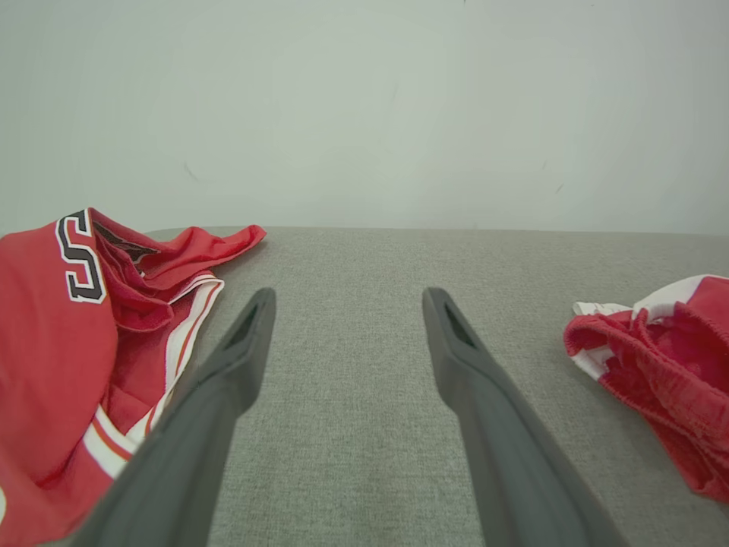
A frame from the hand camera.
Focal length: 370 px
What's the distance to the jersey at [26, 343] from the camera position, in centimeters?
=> Somewhere near 19.2 cm.
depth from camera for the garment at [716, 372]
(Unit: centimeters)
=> Roughly 19.2 cm.
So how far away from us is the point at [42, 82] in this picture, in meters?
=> The point at [42, 82] sits about 0.460 m away.
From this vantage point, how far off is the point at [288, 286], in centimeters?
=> It's about 29.7 cm away.
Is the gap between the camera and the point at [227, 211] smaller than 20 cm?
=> No.
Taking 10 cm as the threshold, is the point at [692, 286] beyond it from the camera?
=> Yes.
